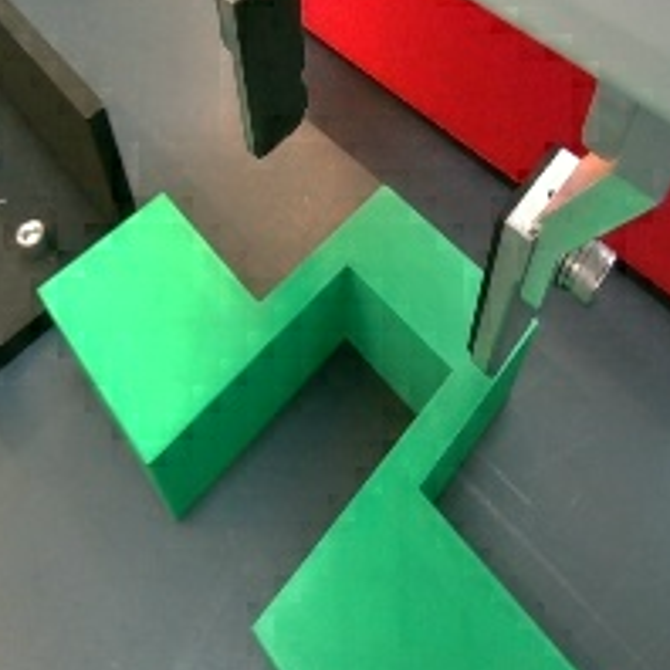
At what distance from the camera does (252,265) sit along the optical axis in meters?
0.20

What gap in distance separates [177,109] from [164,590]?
163 millimetres

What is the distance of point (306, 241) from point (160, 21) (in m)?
0.14

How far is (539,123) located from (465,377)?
0.310 ft

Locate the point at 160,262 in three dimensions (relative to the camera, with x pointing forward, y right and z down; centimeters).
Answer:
(16.2, -5.3, -1.7)

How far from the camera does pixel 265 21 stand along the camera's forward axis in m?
0.15

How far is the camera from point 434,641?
11.4 centimetres

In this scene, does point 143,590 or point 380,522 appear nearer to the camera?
point 380,522

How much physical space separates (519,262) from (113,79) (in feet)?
0.71

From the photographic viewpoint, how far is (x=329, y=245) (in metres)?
0.17

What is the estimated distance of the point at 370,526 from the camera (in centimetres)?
12.6

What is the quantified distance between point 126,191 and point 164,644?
113mm

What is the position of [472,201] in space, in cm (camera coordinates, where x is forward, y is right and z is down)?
(21.6, 5.6, -4.1)

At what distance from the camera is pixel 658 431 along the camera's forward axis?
0.17 metres

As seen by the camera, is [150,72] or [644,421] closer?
[644,421]

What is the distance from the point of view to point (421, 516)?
0.13m

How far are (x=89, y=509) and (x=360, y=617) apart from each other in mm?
90

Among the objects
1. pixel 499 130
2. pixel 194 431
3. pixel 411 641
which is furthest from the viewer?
pixel 499 130

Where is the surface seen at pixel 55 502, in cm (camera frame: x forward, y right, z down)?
(16.0, -8.4, 3.8)

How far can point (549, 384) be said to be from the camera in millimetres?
177

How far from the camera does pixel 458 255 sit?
0.535 ft

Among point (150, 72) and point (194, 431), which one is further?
point (150, 72)

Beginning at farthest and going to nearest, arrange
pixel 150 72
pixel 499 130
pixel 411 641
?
pixel 150 72 > pixel 499 130 > pixel 411 641
